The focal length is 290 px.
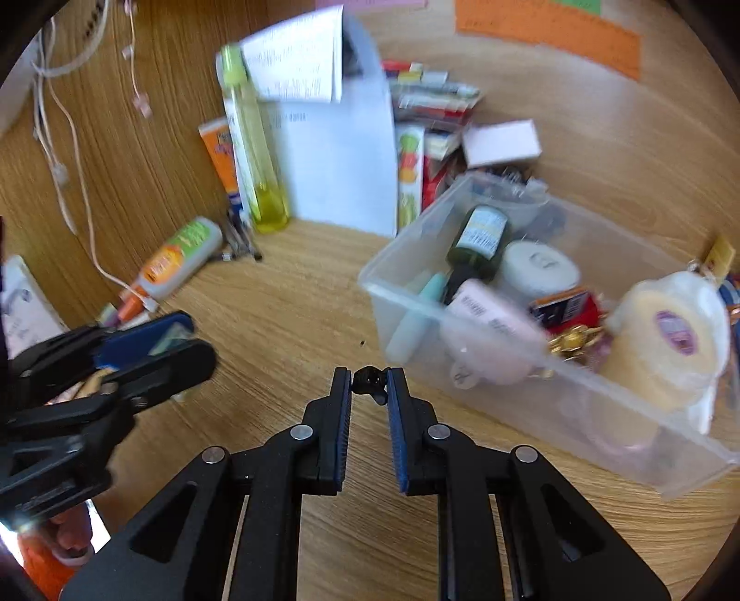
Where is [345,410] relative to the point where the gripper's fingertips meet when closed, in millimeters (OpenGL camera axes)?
(-8, 2, 39)

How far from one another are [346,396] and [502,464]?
57mm

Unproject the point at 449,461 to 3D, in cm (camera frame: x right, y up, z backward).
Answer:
(2.2, -4.0, -6.4)

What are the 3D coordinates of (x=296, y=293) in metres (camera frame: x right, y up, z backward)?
(-0.058, 0.011, -0.236)

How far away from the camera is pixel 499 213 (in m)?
0.20

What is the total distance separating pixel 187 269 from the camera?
0.26m

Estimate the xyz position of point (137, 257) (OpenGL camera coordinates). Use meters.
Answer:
(-0.266, 0.057, -0.250)

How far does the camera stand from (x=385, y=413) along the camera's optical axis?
0.524ft

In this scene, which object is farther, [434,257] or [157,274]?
[157,274]

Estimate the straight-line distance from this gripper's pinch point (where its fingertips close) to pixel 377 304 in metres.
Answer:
0.04

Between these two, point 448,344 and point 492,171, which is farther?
point 492,171

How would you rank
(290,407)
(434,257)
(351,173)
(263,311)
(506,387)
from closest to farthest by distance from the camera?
(506,387), (290,407), (434,257), (263,311), (351,173)

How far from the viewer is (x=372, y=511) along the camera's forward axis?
0.12 metres

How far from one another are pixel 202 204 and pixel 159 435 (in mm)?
281

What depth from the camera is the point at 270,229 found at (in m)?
0.30

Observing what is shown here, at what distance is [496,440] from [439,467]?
0.10 m

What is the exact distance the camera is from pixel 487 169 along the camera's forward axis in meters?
0.23

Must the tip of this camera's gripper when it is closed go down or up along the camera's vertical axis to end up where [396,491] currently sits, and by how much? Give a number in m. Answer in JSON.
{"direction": "down", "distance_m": 0.061}

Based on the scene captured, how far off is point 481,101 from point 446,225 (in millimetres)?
185

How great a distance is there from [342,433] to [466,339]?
6.1 centimetres

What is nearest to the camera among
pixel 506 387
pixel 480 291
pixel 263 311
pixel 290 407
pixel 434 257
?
pixel 506 387

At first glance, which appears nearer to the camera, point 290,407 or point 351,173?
point 290,407

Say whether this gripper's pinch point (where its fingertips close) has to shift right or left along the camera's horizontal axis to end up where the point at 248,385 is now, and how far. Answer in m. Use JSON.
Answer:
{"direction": "left", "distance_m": 0.081}

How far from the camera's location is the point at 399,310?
0.13m

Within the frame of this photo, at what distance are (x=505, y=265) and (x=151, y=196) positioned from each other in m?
0.36

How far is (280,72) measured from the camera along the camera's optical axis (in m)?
0.17

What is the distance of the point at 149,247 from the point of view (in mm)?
261
